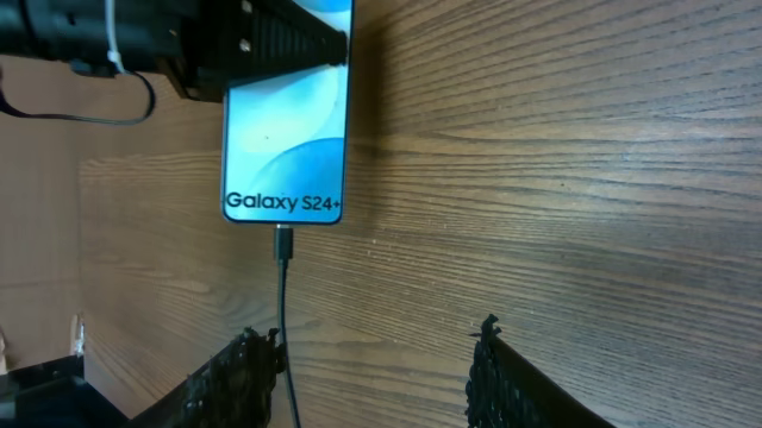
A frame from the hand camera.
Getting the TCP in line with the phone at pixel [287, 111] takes 5.6 centimetres left and 2.9 centimetres up.
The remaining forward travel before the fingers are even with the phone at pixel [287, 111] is 16.8 centimetres.
